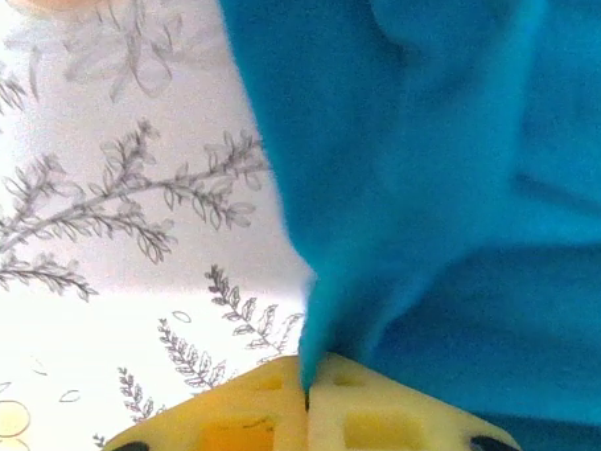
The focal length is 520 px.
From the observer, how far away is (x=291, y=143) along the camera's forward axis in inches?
4.88

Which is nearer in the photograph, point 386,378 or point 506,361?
point 386,378

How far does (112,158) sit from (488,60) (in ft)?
0.309

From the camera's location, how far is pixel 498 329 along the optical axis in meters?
0.130

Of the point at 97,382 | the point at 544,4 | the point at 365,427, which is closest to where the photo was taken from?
the point at 365,427

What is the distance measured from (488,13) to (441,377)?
88 mm

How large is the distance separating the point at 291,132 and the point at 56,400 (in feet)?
0.318

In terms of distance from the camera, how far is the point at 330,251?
0.414 feet

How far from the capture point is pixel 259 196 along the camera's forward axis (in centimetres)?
13.0

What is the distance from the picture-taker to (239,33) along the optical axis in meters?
0.120

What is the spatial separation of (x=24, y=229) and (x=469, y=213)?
113 millimetres

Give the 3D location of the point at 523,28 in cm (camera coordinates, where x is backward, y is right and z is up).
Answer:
(-11.5, 5.1, 4.5)

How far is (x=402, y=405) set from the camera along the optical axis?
0.073 meters

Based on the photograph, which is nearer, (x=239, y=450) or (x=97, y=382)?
(x=239, y=450)

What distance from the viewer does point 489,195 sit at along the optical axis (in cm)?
12.1

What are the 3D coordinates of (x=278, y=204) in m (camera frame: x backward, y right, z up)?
(-0.130, -0.006, 0.005)

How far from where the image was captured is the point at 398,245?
0.400 ft

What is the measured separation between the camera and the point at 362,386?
79mm

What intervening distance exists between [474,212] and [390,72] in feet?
0.128

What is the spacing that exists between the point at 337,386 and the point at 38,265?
0.094m

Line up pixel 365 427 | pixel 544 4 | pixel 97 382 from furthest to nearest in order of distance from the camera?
1. pixel 97 382
2. pixel 544 4
3. pixel 365 427

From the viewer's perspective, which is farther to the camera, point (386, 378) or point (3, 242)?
point (3, 242)

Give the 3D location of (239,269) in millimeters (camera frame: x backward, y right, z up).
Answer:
(-134, -16, -11)
